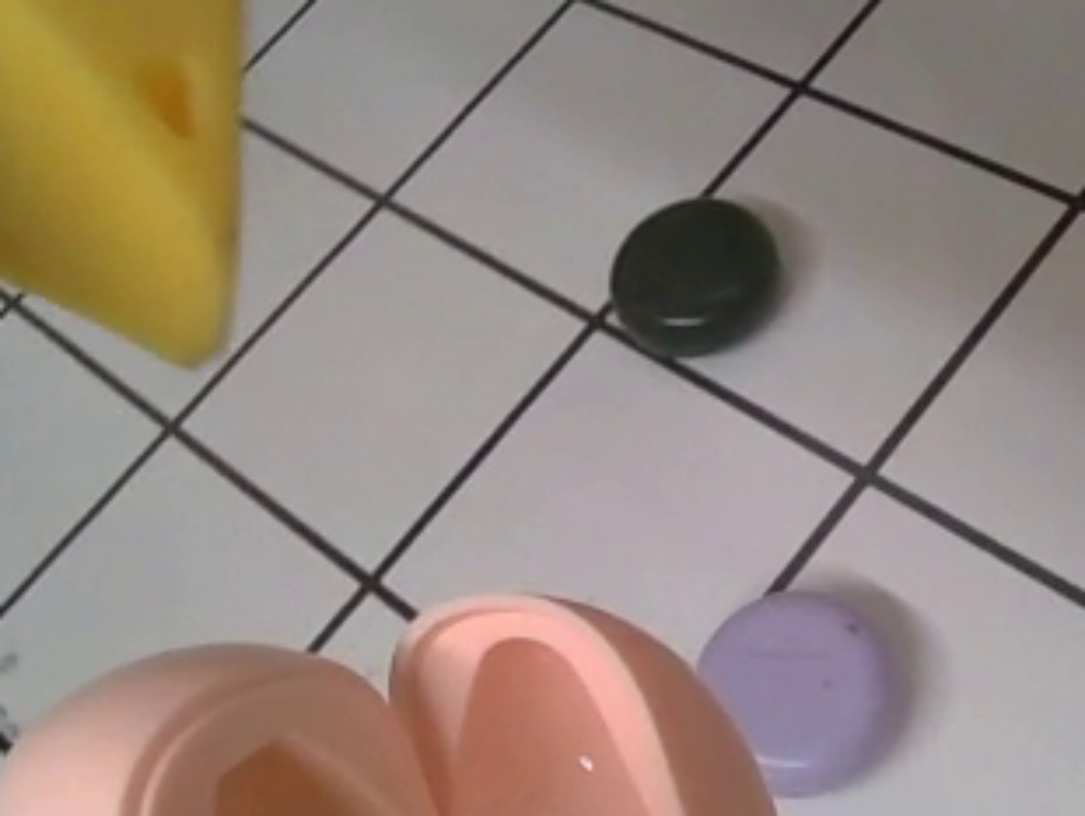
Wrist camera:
Where, right or left, would the closed lavender case located at x=806, y=691 be in a left-right mirrored copy of the picture?
left
Suppose two grippers wait at opposite side edges of the image. Which one, right or left, has the shorter reach to the closed lavender case located at x=806, y=691?
right
